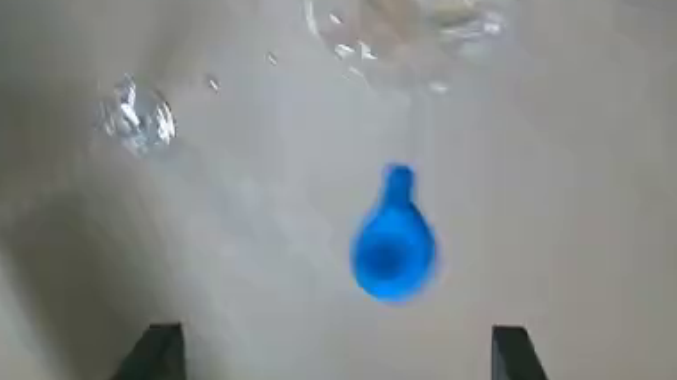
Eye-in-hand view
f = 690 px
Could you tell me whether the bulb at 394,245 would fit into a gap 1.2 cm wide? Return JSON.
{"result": false}

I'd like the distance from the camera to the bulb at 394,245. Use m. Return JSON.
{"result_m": 0.244}

